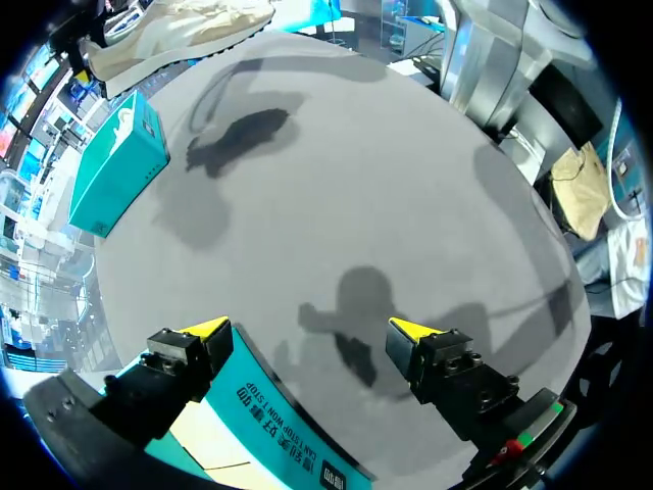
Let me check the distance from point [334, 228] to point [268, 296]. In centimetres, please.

It's about 13.4 centimetres.

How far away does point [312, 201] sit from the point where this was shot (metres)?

0.322 metres, roughly.

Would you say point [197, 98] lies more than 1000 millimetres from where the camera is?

no

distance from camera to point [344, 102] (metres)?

Approximately 0.377 metres.

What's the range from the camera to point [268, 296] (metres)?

Roughly 0.291 metres from the viewpoint.

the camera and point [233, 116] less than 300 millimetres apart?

no

